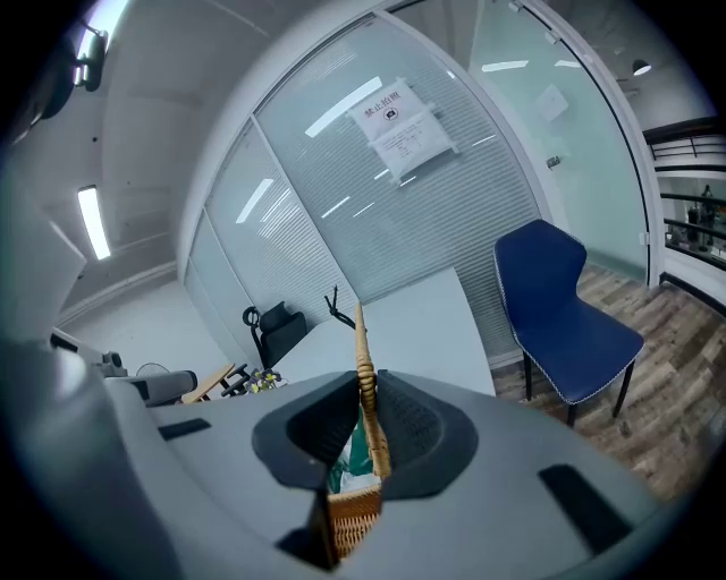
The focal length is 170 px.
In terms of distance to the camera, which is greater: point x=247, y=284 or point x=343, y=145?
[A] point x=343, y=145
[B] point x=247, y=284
[B] point x=247, y=284

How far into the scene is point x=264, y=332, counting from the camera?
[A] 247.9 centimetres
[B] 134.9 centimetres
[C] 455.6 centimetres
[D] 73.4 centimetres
[B] 134.9 centimetres

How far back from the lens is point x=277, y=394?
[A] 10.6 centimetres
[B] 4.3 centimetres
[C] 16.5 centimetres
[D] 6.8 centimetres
[D] 6.8 centimetres

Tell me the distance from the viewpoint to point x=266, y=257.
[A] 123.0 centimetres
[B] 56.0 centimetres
[A] 123.0 centimetres

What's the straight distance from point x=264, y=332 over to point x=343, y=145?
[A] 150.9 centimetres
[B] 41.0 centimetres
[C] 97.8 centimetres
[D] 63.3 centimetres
[A] 150.9 centimetres

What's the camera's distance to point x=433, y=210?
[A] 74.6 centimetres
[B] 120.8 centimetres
[A] 74.6 centimetres

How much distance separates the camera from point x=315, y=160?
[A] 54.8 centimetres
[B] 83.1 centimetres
[B] 83.1 centimetres

